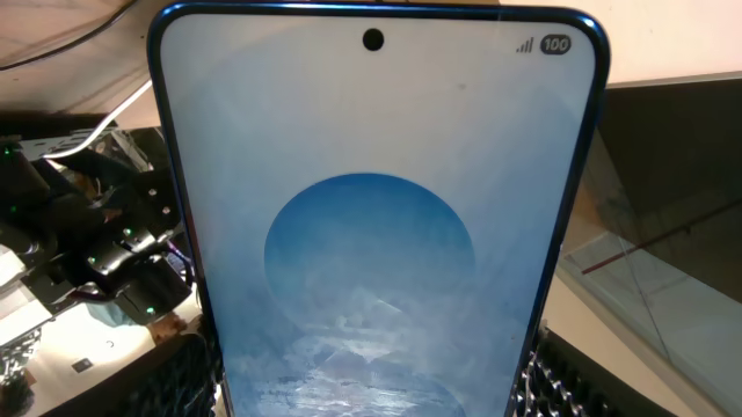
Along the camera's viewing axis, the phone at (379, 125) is 0.069 metres out.
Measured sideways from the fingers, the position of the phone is 0.002 metres right.
